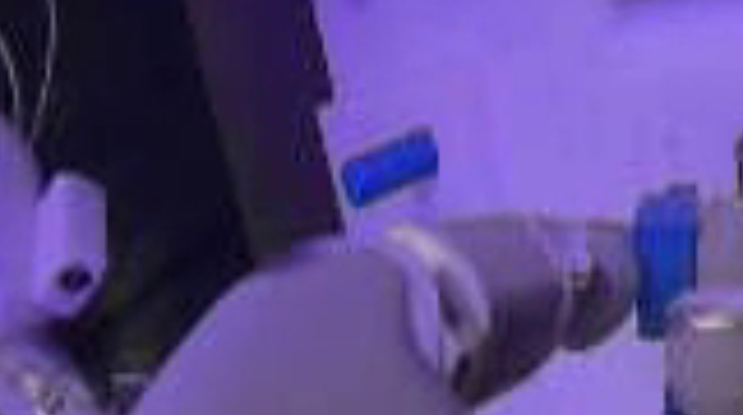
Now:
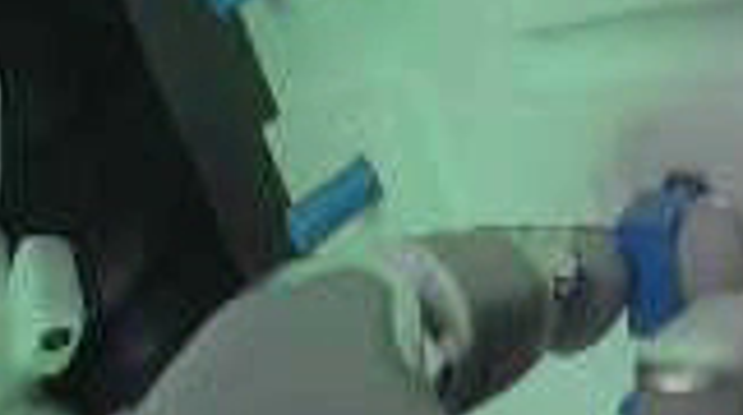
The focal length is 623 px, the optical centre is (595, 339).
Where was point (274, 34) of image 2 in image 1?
[343, 7]
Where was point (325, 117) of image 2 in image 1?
[387, 83]
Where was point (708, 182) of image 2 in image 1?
out of view
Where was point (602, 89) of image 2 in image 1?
[685, 55]
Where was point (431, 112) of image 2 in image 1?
[502, 88]
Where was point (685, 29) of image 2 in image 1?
out of view
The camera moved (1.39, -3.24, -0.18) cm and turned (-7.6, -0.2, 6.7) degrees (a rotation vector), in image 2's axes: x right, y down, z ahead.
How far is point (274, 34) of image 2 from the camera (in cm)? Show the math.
Same point in image 1: (343, 7)
Lens distortion: too large to triangulate
Estimated depth ≈ 26.6 cm
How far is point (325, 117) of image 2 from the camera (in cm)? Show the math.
Same point in image 1: (387, 83)
Lens distortion: too large to triangulate
Estimated depth ≈ 26.0 cm
